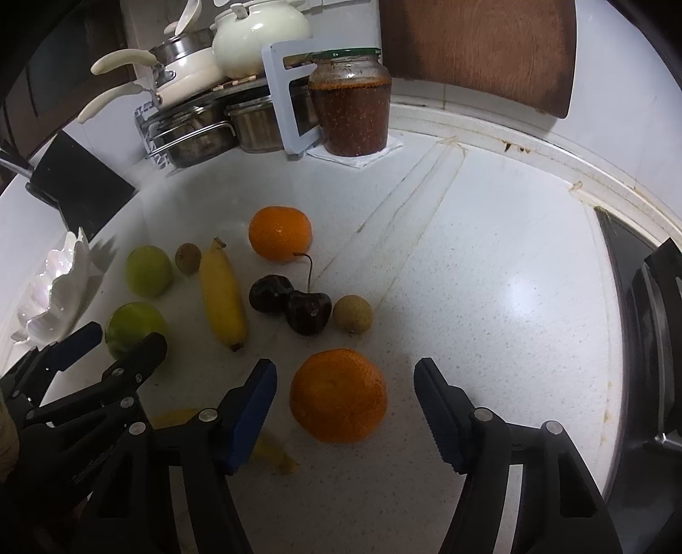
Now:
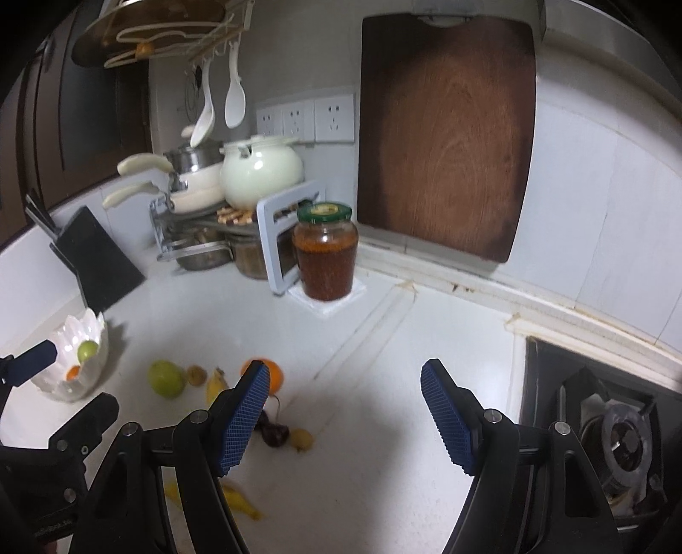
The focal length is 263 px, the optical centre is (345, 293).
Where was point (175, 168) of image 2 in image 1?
[159, 59]
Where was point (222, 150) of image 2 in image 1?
[213, 25]
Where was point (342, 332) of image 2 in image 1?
[385, 182]
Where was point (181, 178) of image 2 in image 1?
[167, 68]
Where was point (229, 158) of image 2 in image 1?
[223, 26]
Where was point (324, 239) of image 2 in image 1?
[350, 75]
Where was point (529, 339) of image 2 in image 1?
[598, 209]
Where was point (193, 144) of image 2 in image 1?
[178, 33]
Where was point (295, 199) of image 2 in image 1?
[307, 51]
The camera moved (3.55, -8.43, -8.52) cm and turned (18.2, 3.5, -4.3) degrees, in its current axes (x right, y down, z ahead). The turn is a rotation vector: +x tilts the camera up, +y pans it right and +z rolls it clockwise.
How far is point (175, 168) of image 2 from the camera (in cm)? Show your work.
Match in image 1: (159, 59)
Lens distortion: too large to triangulate
Estimated depth ≈ 40.2 cm
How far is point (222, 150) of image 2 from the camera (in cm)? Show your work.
Match in image 1: (213, 25)
Lens distortion: too large to triangulate
Estimated depth ≈ 38.3 cm
